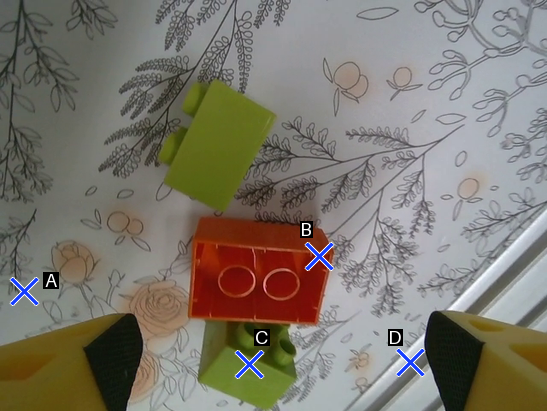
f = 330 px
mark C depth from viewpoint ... 11.7 centimeters.
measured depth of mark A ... 13.3 centimeters.
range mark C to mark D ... 9.6 centimeters.
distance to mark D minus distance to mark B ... 5.1 centimeters.
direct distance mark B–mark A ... 11.9 centimeters.
